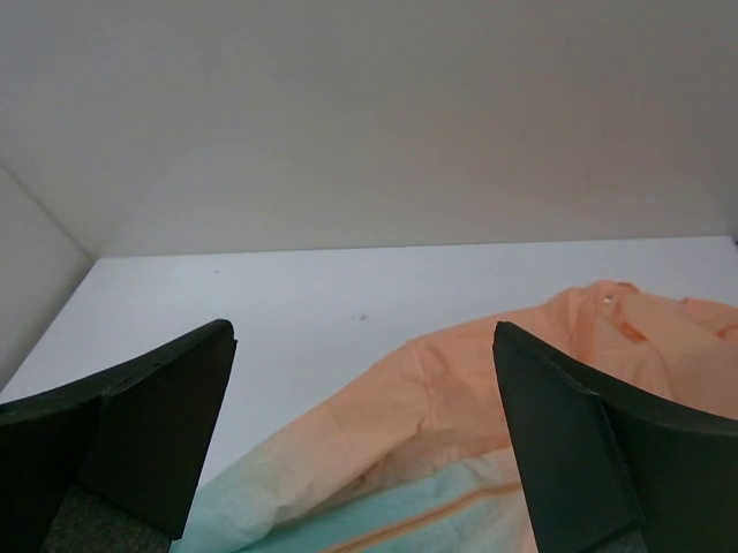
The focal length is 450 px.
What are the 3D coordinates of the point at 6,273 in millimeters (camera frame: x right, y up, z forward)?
(-620, 0, 745)

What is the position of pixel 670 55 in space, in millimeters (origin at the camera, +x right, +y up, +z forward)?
(307, 229, 471)

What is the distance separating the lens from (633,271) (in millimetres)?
628

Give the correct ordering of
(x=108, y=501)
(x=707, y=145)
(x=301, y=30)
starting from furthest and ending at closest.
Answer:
(x=707, y=145)
(x=301, y=30)
(x=108, y=501)

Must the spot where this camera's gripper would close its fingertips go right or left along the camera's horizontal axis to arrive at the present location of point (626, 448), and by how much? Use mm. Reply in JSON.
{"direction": "right", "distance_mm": 44}

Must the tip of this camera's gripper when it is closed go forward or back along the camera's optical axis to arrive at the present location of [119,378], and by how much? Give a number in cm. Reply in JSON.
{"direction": "back", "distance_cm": 5.8}

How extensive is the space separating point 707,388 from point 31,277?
1.001 meters

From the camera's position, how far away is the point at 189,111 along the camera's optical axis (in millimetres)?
603

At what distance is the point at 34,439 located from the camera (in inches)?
2.52

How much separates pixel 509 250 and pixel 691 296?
0.245 m

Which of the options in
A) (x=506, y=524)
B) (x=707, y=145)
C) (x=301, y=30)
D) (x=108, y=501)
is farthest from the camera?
(x=707, y=145)

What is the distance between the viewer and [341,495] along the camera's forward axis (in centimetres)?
48.7

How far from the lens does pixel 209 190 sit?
0.711 m

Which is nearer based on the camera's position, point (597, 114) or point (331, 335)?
point (597, 114)

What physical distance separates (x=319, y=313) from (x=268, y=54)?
359mm

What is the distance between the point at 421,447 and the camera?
51.0 centimetres

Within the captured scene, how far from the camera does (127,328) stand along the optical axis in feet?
2.455

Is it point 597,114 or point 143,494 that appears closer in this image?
point 143,494

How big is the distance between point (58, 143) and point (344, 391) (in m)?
0.570

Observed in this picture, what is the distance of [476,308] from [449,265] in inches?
3.65

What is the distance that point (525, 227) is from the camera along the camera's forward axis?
68.1 cm

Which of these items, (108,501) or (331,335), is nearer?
(108,501)

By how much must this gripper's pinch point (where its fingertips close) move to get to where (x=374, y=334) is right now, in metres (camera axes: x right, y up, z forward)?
(-0.001, -0.068, 0.495)

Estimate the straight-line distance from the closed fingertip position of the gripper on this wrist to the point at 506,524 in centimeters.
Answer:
39.7

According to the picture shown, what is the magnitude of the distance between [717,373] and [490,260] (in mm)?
326

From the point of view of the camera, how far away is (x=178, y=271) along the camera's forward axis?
2.691 feet

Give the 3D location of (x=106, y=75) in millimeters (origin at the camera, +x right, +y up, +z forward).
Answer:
(-352, 256, 579)
